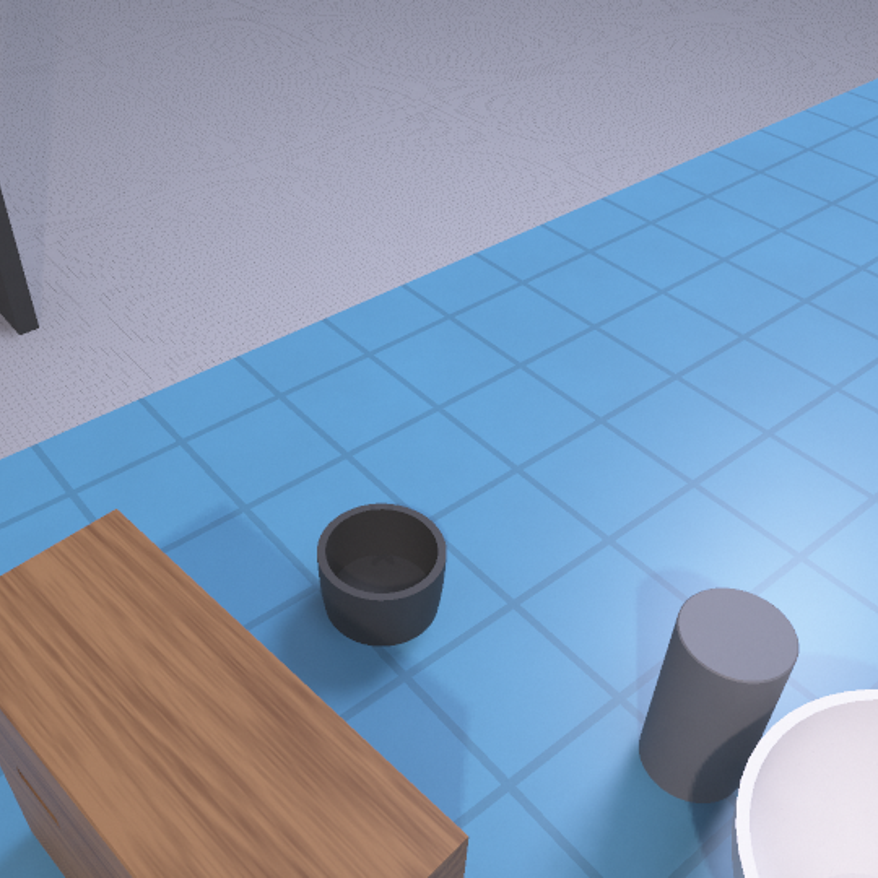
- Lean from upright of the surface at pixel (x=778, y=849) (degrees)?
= 32
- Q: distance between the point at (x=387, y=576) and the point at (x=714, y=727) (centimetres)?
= 12
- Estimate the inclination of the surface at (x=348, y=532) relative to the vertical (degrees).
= 2
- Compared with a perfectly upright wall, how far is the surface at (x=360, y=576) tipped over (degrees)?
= 90
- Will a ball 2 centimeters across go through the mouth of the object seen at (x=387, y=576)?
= Yep
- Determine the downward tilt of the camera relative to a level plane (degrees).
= 41
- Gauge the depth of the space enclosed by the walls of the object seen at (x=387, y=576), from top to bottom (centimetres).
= 2
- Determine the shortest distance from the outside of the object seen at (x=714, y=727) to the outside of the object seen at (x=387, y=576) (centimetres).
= 7
